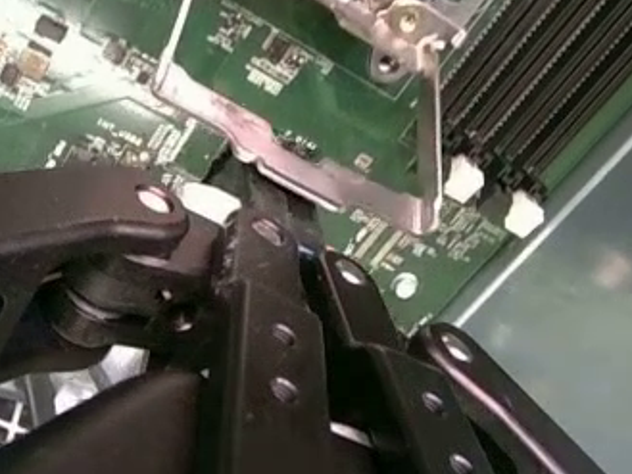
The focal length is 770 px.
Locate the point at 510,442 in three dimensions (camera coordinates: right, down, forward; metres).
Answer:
(0.027, 0.029, 0.111)

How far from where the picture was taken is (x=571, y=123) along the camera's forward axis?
8.22 inches

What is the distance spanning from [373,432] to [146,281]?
38 mm

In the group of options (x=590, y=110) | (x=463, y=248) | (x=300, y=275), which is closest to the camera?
(x=300, y=275)

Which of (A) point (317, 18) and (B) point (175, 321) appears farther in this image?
(A) point (317, 18)

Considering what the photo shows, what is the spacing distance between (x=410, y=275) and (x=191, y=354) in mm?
142

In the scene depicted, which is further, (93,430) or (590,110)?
(590,110)

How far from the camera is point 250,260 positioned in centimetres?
11.4

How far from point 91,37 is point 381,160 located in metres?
0.083

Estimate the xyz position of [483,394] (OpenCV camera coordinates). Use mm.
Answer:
(24, 23, 116)

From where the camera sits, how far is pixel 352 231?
22.1cm

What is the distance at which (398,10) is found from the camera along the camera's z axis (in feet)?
0.596

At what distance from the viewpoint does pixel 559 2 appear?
0.192 meters

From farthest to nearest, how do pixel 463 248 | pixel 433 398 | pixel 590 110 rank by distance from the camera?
pixel 463 248 > pixel 590 110 > pixel 433 398

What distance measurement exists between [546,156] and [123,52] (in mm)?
114

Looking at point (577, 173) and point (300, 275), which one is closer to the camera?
point (300, 275)

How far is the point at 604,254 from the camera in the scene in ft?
0.660

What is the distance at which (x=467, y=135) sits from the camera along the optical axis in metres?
0.203

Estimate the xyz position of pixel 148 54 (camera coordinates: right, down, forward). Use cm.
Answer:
(-4.1, -4.5, 18.5)

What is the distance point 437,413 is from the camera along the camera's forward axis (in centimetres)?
9.8

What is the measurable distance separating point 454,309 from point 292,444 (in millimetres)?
167

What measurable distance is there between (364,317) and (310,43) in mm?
94

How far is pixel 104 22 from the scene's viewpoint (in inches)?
7.08
